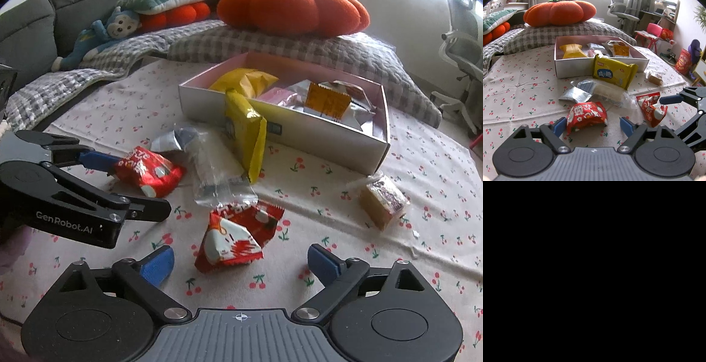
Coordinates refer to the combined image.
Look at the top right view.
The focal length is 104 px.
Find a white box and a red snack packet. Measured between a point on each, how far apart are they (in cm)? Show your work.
White box: pixel (573, 68), depth ≈ 21.3 cm
Red snack packet: pixel (587, 116), depth ≈ 13.6 cm
Difference in the image plane ≈ 9.1 cm
Depth difference = 21.3 − 13.6 = 7.7 cm
Distance = √(difference in the image plane² + depth difference²) = √(9.1² + 7.7²) = 11.9 cm
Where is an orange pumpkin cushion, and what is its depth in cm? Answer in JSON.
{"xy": [561, 12], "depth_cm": 28.7}
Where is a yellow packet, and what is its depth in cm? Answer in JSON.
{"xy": [614, 73], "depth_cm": 19.5}
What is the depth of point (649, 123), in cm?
16.2
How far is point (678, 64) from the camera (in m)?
1.108
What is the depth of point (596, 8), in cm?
161.2
